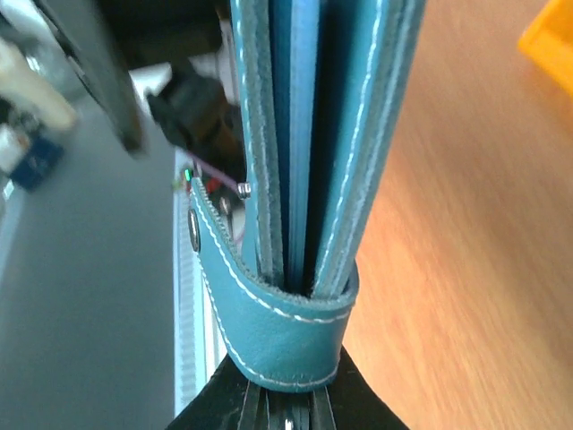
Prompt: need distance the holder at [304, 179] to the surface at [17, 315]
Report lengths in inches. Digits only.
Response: 25.0

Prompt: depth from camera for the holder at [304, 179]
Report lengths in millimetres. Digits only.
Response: 61

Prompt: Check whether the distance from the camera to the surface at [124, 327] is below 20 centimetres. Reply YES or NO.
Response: NO.

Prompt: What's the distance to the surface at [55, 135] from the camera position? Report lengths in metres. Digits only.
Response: 0.729

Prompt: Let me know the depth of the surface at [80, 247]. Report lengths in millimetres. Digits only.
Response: 544

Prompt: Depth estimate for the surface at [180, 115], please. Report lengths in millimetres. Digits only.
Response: 392

